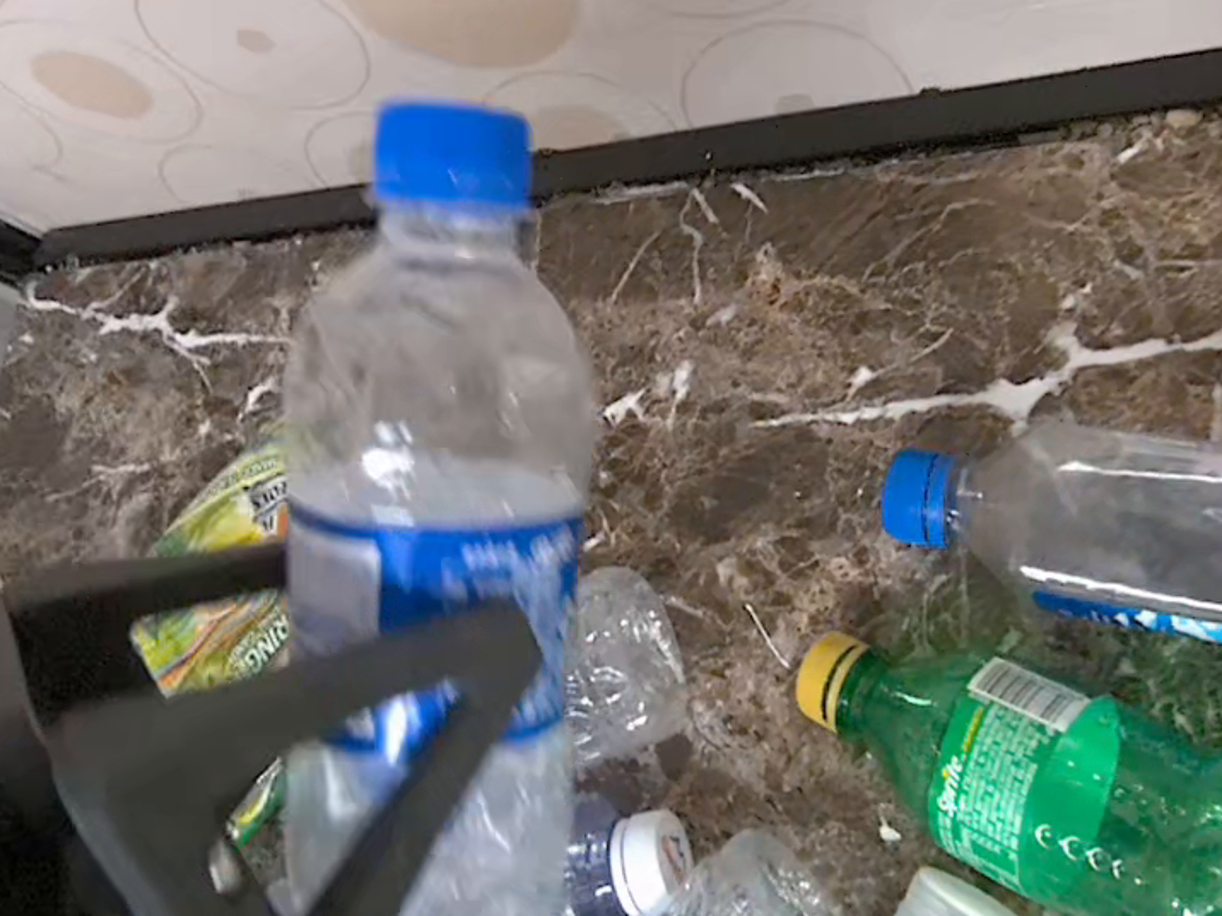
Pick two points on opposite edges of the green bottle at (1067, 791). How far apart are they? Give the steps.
Actual size ≈ 5.7 cm
Opposite edges: (1026, 896), (1105, 698)
Apparent size = √((1105 − 1026)² + (896 − 698)²) = 213 px
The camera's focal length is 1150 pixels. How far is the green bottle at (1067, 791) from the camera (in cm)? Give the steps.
Depth = focal length × actual size ÷ apparent size = 1150 × 5.7 ÷ 213 = 30.8 cm
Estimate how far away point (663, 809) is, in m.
0.41
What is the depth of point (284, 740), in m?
0.18
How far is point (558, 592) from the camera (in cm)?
23.0
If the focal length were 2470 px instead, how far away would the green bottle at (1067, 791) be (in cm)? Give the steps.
Depth = focal length × actual size ÷ apparent size = 2470 × 5.7 ÷ 213 = 66.1 cm
